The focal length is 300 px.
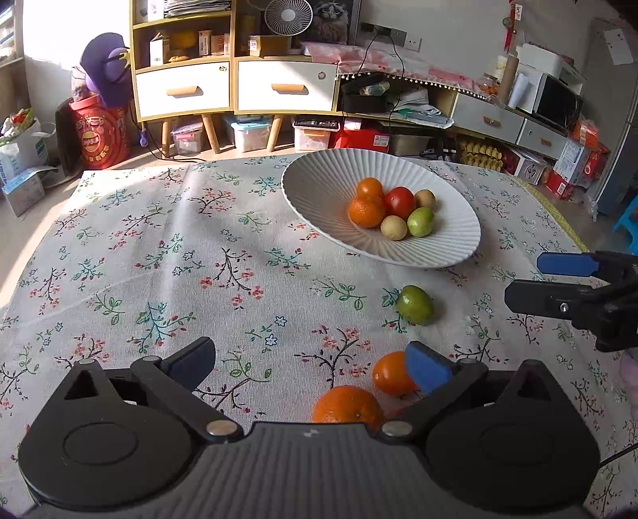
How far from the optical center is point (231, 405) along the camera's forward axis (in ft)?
0.570

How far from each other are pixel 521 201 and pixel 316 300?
42.5 cm

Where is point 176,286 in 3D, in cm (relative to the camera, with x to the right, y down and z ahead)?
(-11.2, 1.0, 23.1)

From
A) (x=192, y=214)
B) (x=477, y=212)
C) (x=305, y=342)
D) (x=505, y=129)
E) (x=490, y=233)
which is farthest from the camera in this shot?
(x=505, y=129)

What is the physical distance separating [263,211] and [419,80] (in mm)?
1082

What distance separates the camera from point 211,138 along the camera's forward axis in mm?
1059

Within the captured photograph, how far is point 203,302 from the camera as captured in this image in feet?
0.740

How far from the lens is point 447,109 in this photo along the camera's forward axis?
1.069 m

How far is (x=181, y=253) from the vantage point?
0.253 metres

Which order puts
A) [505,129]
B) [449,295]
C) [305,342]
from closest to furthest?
1. [305,342]
2. [449,295]
3. [505,129]

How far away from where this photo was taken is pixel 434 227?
293mm

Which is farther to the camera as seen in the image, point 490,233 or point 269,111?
point 269,111

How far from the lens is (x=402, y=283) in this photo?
25.7 cm

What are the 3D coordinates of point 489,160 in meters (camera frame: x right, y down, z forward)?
(0.940, -0.591, 1.273)

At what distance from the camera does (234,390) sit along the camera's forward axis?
0.181 metres

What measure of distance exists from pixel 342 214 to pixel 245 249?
106 millimetres

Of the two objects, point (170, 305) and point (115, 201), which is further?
point (115, 201)

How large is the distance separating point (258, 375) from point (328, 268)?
0.377 ft

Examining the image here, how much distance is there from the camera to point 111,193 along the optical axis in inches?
12.60

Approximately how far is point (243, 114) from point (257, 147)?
178 millimetres

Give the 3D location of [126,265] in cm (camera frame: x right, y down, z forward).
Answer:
(-17.1, -0.7, 23.9)

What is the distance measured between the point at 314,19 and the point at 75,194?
118.0cm

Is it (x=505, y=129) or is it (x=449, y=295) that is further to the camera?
(x=505, y=129)
